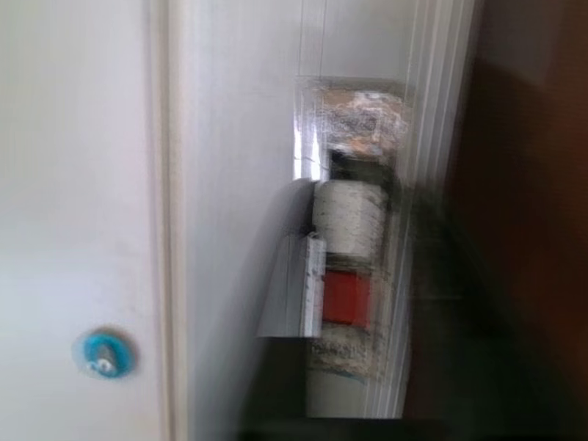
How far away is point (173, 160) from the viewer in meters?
0.399

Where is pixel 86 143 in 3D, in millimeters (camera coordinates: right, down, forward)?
(-176, -66, 413)

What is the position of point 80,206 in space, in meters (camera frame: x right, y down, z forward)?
(-0.189, -0.013, 0.434)

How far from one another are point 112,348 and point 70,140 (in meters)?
0.198

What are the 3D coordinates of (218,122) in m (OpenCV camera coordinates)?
(-0.059, -0.076, 0.374)

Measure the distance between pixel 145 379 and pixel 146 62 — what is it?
0.300m

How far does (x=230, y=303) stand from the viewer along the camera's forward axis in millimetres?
418

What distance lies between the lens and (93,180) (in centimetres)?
42.3

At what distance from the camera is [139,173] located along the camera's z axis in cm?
41.0

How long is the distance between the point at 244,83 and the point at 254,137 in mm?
41

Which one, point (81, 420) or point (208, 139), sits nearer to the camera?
point (208, 139)

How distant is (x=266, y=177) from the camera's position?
0.376 m

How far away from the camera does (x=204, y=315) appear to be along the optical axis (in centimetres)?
43.4

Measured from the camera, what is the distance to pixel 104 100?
0.397 metres

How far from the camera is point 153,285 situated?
0.443 metres

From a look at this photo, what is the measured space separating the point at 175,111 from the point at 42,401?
35.2 cm

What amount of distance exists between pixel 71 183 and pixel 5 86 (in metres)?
0.096

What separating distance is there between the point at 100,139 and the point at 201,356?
8.40 inches

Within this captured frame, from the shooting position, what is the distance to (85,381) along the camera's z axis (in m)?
0.497
